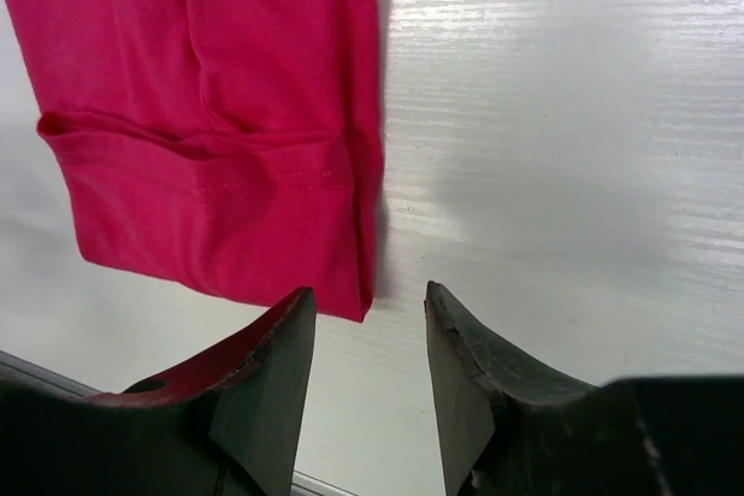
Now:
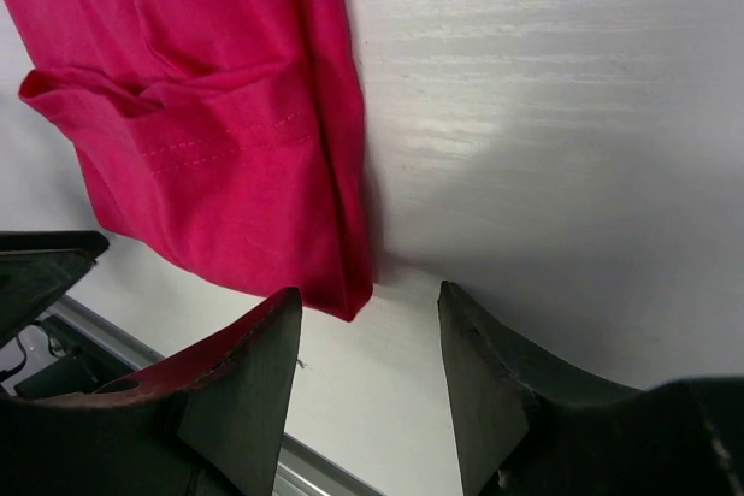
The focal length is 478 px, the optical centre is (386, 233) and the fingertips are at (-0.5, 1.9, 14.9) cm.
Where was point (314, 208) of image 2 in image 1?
[345, 236]
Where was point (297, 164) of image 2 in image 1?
[335, 203]
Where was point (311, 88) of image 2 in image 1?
[348, 150]
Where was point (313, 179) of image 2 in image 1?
[347, 215]
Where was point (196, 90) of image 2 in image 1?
[247, 144]
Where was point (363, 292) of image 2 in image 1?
[366, 303]
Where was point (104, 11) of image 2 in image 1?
[156, 74]
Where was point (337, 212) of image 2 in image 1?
[356, 240]
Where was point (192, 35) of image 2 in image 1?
[248, 102]
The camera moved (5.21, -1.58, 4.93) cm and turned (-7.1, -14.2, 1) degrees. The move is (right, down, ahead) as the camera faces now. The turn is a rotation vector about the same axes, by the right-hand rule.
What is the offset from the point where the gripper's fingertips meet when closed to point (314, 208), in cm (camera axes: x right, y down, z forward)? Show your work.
Same point in image 1: (345, 236)
Lens distortion: small
With the camera's turn undone = (345, 236) rotated by (7.1, 14.2, -1) degrees = (464, 176)
Shift in x = 464 - 314 = 150 px
Pixels from centre = 464 - 386 = 78 px
Depth = (focal length * move right - pixels from centre * move ahead) / shift = (478 * 5.21 - 78 * 4.93) / 150 = (2490.38 - 384.54) / 150 = 2105.84 / 150 = 14.0 cm
Right of the camera = (x - centre x) * depth / focal length = (314 - 386) * 14.0 / 478 = -2.1 cm
Down from the camera = (y - centre y) * depth / focal length = (208 - 233) * 14.0 / 478 = -0.7 cm
From the fingertips = (right, down, depth) - fingertips = (-2.1, -0.7, 14.0) - (-0.5, 1.9, 14.9) = (-1.6, -2.6, -0.9) cm
Is that point where the fingertips would close? no
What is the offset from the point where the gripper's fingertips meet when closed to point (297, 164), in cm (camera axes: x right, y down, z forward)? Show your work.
Same point in image 1: (335, 203)
Lens distortion: small
With the camera's turn undone = (335, 203) rotated by (7.1, 14.2, -1) degrees = (453, 142)
Shift in x = 453 - 297 = 156 px
Pixels from centre = 453 - 386 = 67 px
Depth = (focal length * move right - pixels from centre * move ahead) / shift = (478 * 5.21 - 67 * 4.93) / 156 = (2490.38 - 330.31) / 156 = 2160.07 / 156 = 13.8 cm
Right of the camera = (x - centre x) * depth / focal length = (297 - 386) * 13.8 / 478 = -2.6 cm
Down from the camera = (y - centre y) * depth / focal length = (164 - 233) * 13.8 / 478 = -2.0 cm
From the fingertips = (right, down, depth) - fingertips = (-2.6, -2.0, 13.8) - (-0.5, 1.9, 14.9) = (-2.1, -3.9, -1.1) cm
Is that point where the fingertips would close? no
